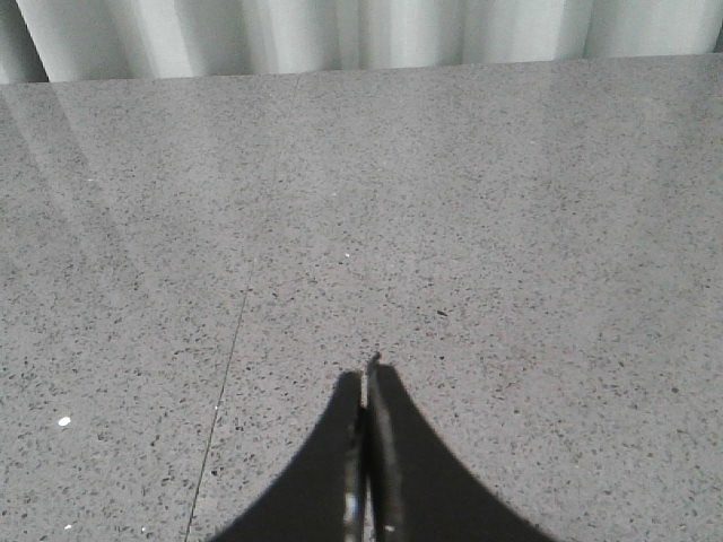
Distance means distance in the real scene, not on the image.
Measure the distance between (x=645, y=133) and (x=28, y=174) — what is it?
529 millimetres

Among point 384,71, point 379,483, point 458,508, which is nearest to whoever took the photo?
point 458,508

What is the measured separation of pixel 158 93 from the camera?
58.9 centimetres

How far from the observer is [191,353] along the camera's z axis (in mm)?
322

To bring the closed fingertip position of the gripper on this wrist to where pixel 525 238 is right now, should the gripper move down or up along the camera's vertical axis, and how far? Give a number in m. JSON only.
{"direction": "up", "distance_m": 0.045}

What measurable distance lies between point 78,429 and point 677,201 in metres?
0.41

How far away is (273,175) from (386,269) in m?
0.15

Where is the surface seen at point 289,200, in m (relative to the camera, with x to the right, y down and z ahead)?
(-0.053, -0.045, 0.432)

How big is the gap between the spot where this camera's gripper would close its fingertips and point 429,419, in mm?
177

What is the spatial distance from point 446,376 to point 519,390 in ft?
0.12

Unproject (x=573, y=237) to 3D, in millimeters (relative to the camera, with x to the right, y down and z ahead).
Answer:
(147, -14, 382)

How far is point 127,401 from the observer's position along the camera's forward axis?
0.986 ft

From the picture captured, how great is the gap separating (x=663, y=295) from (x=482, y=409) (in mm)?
143

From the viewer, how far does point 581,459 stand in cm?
26.4

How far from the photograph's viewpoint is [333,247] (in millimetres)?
387

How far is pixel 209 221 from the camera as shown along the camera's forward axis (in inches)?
16.38

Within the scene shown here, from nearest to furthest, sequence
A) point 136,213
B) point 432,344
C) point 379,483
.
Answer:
point 379,483, point 432,344, point 136,213

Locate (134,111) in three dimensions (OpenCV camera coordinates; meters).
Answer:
(-0.223, -0.147, 0.560)

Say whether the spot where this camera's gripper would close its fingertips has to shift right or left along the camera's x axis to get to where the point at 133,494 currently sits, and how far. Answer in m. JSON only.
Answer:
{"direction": "left", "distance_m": 0.107}

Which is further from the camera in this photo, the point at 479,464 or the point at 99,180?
the point at 99,180

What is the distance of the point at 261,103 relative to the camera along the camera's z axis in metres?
0.56

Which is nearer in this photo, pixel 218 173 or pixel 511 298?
pixel 511 298

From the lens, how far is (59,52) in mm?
608

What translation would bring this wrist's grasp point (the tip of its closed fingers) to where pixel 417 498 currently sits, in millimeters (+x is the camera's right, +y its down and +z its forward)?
(4, -2, -48)

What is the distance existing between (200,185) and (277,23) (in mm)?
237

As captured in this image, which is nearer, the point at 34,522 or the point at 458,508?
the point at 458,508

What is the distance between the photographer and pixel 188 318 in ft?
1.13
